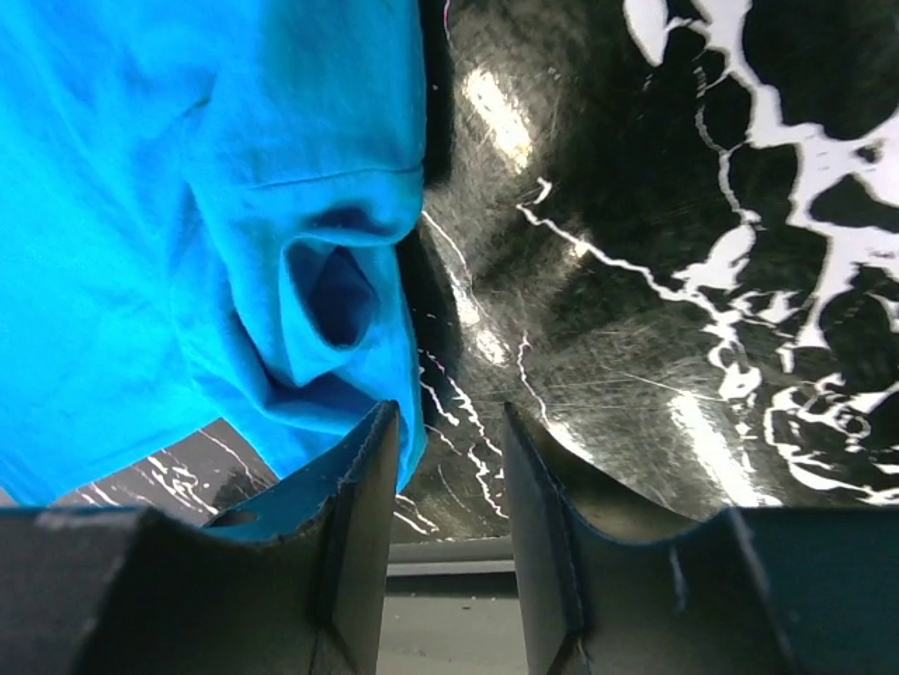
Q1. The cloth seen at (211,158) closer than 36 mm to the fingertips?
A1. no

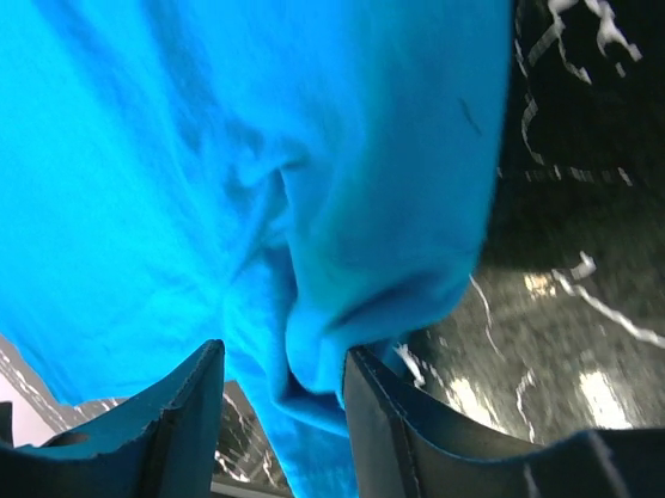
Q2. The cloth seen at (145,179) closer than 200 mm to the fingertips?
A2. yes

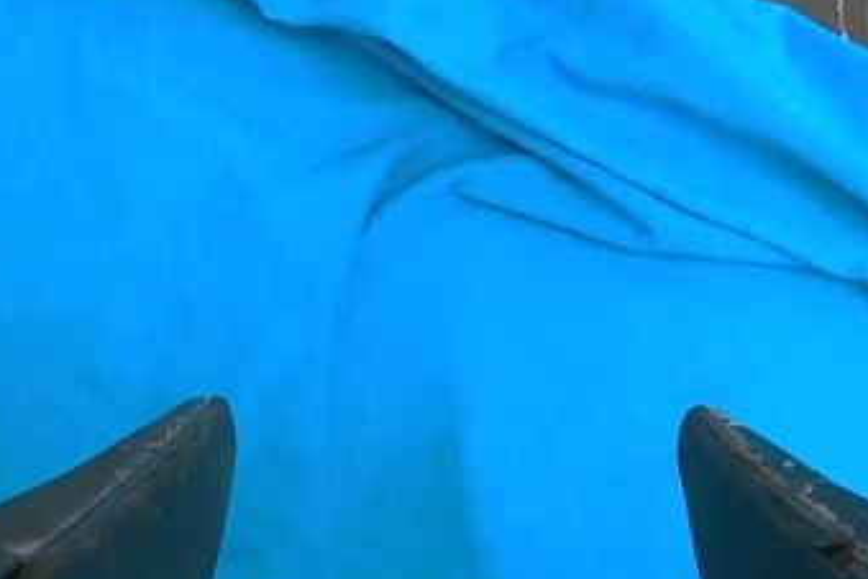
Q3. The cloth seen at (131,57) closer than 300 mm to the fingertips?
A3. yes

